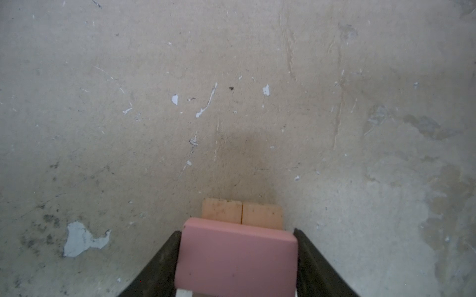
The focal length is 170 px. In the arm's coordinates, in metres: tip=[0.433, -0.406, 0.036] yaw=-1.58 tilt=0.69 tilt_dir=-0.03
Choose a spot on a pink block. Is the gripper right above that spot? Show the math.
Pink block: at (237, 260)
Spot straight below the gripper: (235, 243)
Offset right in the image ≈ 0.001 m
Offset up in the image ≈ -0.004 m
Image right, in the arm's axes = (cos(yaw), sin(yaw)) = (cos(-1.58), sin(-1.58)) = (-0.009, -1.000)
Image up, in the arm's axes = (-sin(yaw), cos(yaw)) = (1.000, -0.009)
Move = offset right · image right + offset up · image up = 0.001 · (-0.009, -1.000) + (-0.004) · (1.000, -0.009) = (-0.004, -0.001) m
Target = tip + move = (0.433, -0.406) + (-0.004, -0.001) = (0.429, -0.407) m
Length of the move = √((-0.004)² + (-0.001)²) = 0.004 m
Lined up (within 0.02 m)? 0.004 < 0.02, so yes
